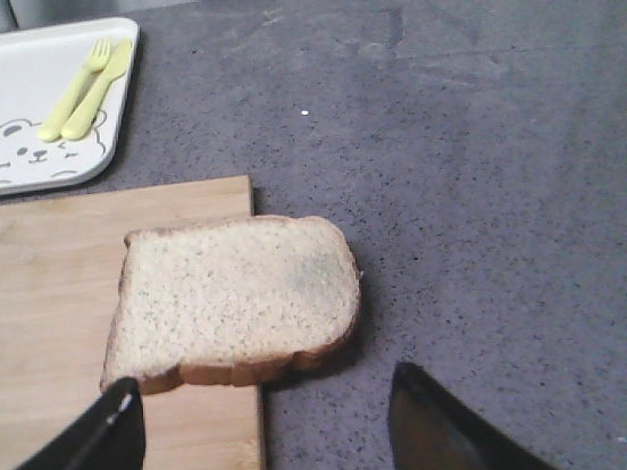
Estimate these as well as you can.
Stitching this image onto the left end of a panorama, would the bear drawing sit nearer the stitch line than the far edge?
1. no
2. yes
1.
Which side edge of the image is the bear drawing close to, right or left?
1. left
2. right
1.
